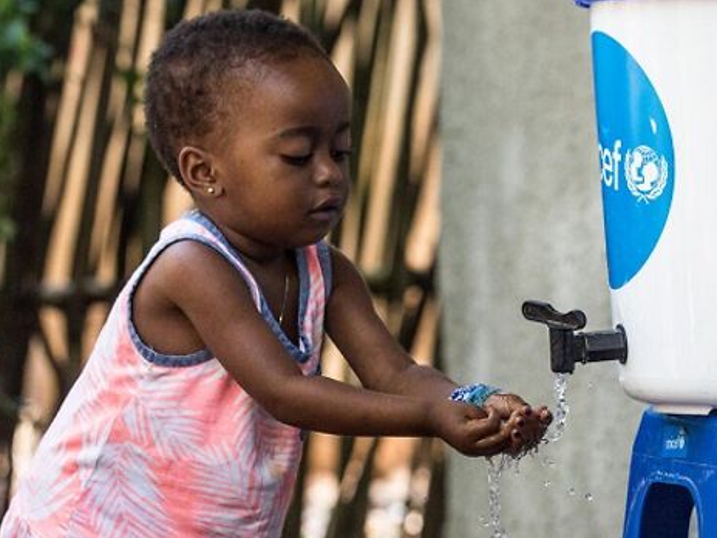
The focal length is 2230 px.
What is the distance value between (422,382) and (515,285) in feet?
6.07

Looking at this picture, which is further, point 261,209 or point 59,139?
point 59,139

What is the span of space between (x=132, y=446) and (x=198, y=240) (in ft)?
0.96

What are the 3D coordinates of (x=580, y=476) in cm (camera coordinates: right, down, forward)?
(43, 40, 431)

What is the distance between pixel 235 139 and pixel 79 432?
0.44 metres

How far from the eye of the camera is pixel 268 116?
2699 mm

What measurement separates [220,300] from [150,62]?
0.41 meters

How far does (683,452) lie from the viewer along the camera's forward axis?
2556 millimetres

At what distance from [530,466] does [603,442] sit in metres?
0.31

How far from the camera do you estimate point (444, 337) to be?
4.99 metres

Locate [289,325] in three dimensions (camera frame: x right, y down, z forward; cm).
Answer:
(-9, 7, 285)

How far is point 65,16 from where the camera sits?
5299 millimetres

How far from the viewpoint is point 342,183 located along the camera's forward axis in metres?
2.72

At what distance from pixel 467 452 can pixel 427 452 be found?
9.47 ft

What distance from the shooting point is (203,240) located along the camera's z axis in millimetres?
2725

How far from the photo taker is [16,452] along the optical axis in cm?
561

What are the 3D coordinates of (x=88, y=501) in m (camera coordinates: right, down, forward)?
(-0.34, 0.29, 2.83)

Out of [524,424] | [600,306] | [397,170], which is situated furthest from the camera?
[397,170]

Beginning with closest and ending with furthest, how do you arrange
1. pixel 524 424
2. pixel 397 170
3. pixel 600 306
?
pixel 524 424 → pixel 600 306 → pixel 397 170

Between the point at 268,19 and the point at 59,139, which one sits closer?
the point at 268,19

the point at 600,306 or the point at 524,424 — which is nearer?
the point at 524,424

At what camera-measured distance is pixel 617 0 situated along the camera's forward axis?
253 cm

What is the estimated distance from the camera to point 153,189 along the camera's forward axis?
537cm
